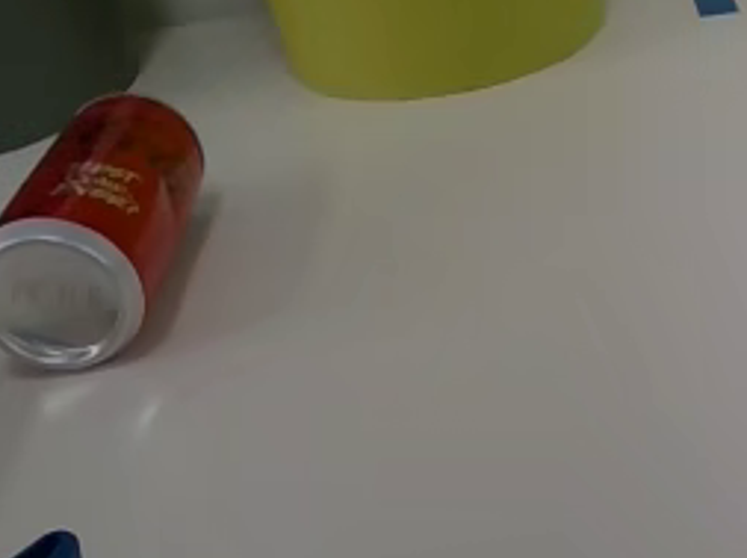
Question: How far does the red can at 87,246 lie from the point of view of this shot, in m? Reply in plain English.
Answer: Looking through the camera, the red can at 87,246 is about 0.334 m away.

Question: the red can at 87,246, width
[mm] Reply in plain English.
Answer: A gripper closing on the red can at 87,246 needs an opening of about 50 mm.

